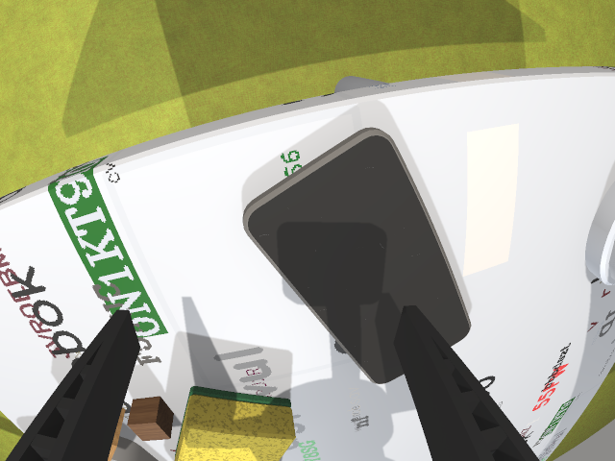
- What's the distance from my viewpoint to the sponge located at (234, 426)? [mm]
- Approximately 181 mm.
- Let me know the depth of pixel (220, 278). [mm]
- That's 164 mm.
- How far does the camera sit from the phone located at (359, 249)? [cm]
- 16.0 cm from the camera.
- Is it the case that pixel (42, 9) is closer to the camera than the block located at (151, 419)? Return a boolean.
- false
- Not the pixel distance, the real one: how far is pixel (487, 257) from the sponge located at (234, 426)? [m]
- Somewhere around 0.175 m.
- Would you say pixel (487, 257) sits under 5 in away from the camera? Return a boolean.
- false
